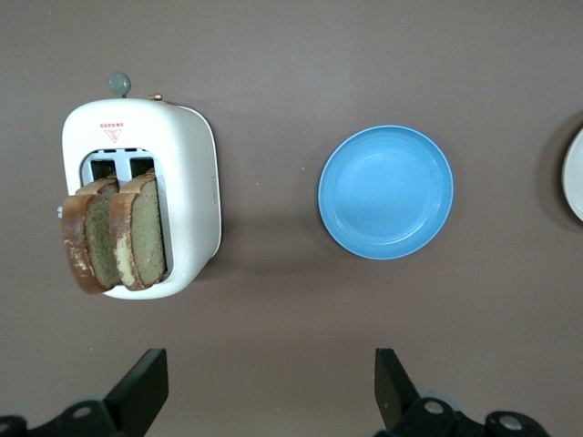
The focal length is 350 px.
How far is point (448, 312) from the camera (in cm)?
58.2
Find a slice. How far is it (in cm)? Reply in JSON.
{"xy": [86, 209], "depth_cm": 31.4}
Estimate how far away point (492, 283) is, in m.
0.572
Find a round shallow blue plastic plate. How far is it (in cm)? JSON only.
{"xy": [385, 193], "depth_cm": 53.2}
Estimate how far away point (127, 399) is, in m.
0.115
